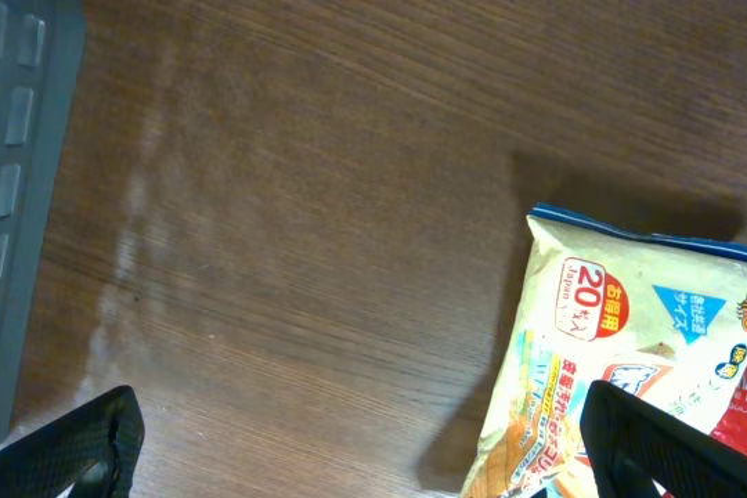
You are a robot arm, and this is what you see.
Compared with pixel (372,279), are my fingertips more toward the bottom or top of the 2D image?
The fingertips are closer to the bottom edge than pixel (372,279).

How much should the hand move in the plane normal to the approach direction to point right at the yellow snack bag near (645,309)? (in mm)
It's 135 millimetres right and 48 millimetres down.

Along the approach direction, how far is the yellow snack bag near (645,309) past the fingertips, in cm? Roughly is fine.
I'd say 11 centimetres.

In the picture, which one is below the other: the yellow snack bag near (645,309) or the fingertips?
The fingertips appear below the yellow snack bag near (645,309) in the picture.

